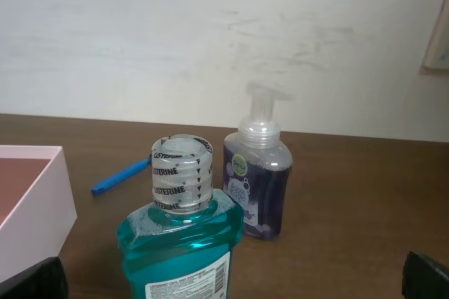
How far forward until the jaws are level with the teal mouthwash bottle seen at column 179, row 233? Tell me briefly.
6.9 centimetres in the pointing direction.

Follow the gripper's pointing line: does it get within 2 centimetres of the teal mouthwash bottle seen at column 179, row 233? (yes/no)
no

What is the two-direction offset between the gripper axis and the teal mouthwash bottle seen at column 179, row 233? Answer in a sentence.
You'd move 2.3 centimetres to the left and 3.8 centimetres down.

